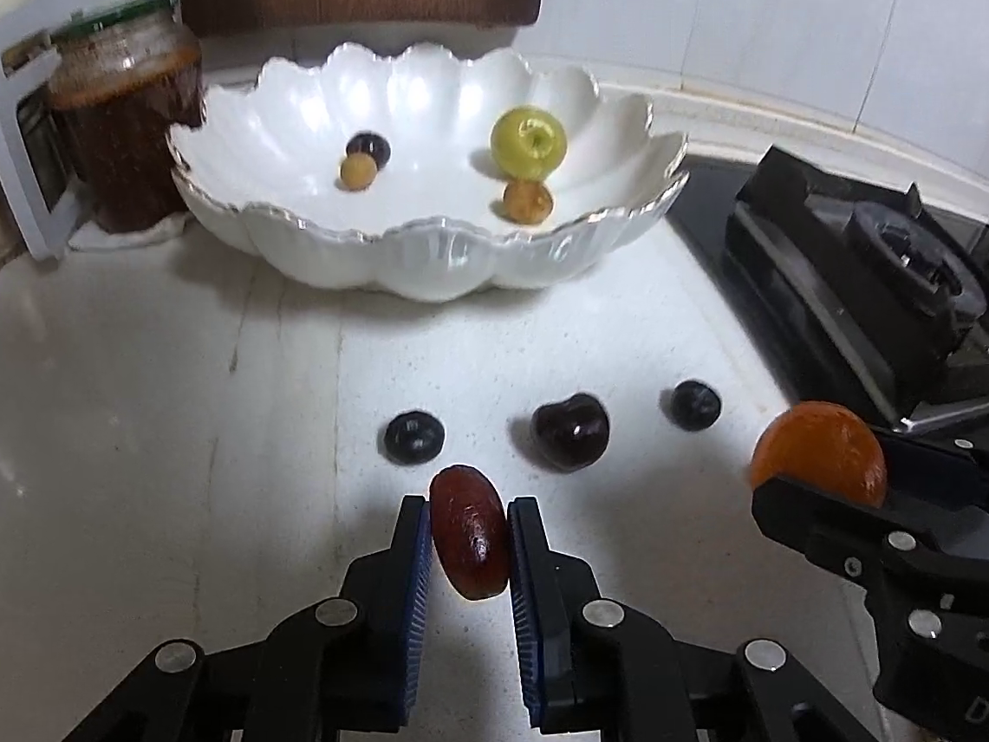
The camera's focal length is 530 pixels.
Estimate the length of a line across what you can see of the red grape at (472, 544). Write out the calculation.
True size ≈ 3.2 cm
Opposite edges: (458, 464), (482, 599)
Apparent size = sqrt((482 - 458)^2 + (599 - 464)^2) = 137 px
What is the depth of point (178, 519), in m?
0.17
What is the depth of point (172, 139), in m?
0.22
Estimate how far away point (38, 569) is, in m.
0.14
